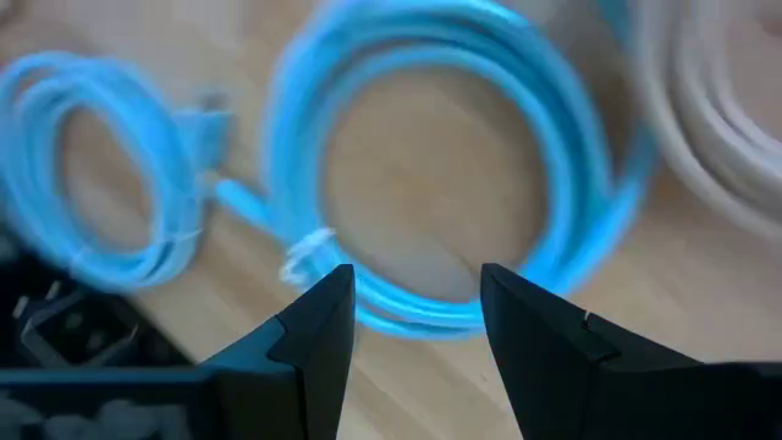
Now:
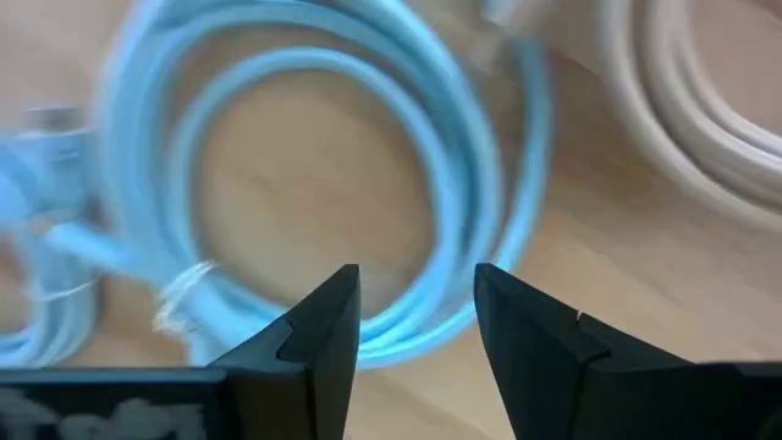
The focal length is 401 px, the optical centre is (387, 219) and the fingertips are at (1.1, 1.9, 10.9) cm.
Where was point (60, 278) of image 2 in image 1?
[177, 220]
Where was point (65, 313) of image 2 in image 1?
[173, 249]
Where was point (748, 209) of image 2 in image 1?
[751, 217]
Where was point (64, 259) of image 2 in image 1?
[191, 207]
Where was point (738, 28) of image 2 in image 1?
out of view
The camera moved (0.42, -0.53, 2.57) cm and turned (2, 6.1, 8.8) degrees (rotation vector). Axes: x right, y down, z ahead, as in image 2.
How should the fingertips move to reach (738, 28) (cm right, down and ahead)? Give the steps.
In image 1: out of view, so can't triangulate
Depth by eye ~ 10.2 cm
Right of the camera = (x - centre x) * depth / focal length = (738 - 387) * 10.2 / 401 = 8.9 cm
Down from the camera = (y - centre y) * depth / focal length = (28 - 219) * 10.2 / 401 = -4.9 cm
Offset = (right, down, depth) - fingertips = (8.9, -4.9, 10.2) - (1.1, 1.9, 10.9) = (7.8, -6.8, -0.7) cm
Is that point where the fingertips would close? no
